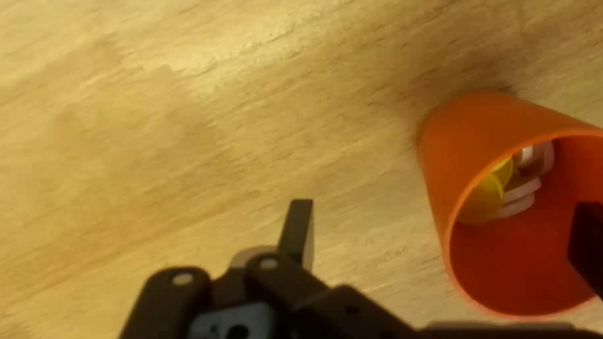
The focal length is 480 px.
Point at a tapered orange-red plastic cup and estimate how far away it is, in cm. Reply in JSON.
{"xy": [509, 268], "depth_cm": 19.6}
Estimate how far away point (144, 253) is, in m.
0.251
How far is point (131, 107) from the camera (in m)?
0.218
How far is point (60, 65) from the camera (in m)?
0.208
